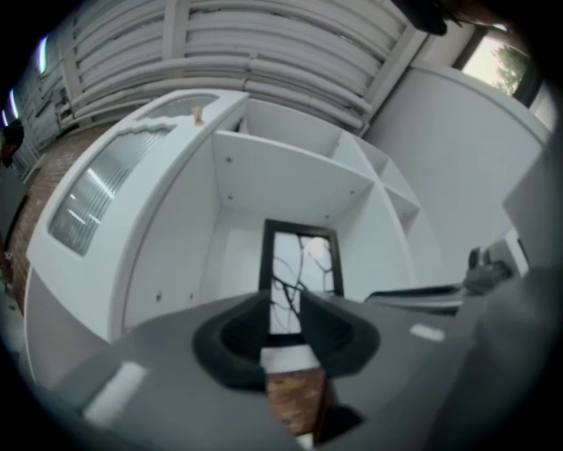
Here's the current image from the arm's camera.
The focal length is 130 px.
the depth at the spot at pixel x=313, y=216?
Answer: Roughly 415 mm.
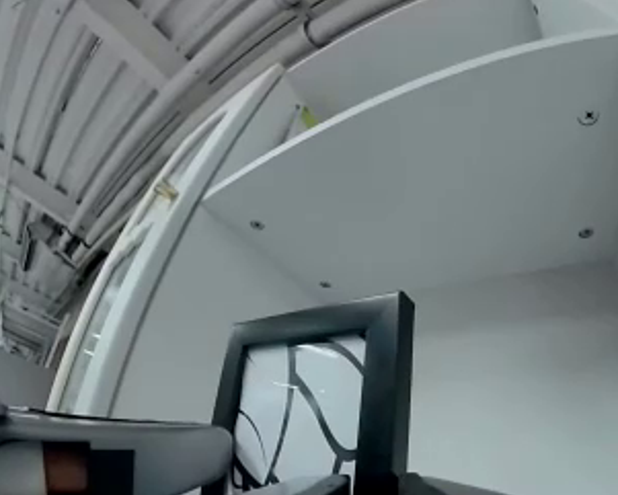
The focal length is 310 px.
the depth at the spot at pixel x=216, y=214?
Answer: Roughly 369 mm.
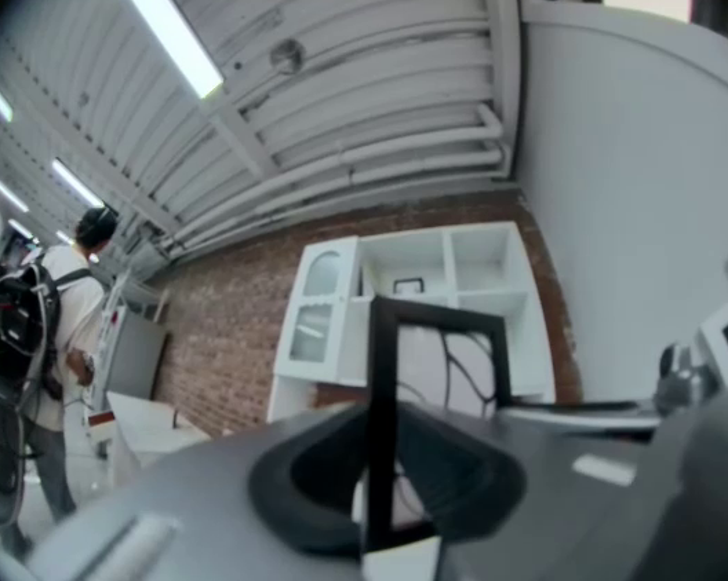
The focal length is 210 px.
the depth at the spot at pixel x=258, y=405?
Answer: Roughly 1063 mm.
